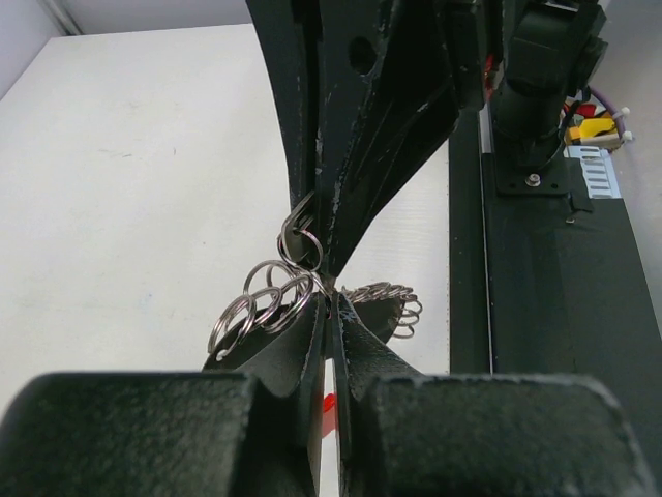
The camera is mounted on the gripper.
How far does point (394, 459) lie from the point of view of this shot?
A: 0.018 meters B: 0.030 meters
B: 0.030 meters
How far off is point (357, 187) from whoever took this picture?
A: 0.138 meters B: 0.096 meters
A: 0.138 meters
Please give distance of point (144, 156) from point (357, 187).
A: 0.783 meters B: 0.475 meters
B: 0.475 meters
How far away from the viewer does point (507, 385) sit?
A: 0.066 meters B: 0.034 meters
B: 0.034 meters
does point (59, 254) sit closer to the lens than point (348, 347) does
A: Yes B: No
B: No
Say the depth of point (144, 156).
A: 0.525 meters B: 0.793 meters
A: 0.525 meters
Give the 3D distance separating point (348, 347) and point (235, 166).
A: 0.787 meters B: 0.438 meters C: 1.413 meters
B: 0.438 meters
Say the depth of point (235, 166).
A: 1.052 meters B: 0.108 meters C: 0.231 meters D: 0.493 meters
D: 0.493 meters
